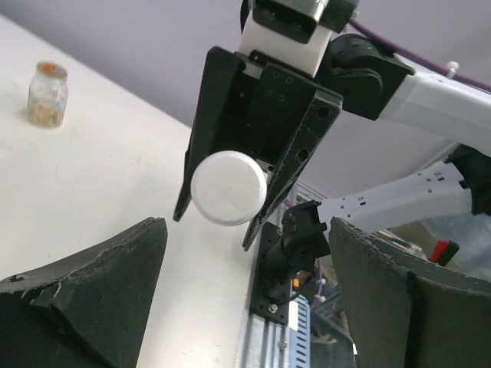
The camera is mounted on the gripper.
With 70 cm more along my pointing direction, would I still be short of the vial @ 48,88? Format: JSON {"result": false}
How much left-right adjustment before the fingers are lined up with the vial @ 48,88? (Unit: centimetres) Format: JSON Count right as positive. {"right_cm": -29.8}
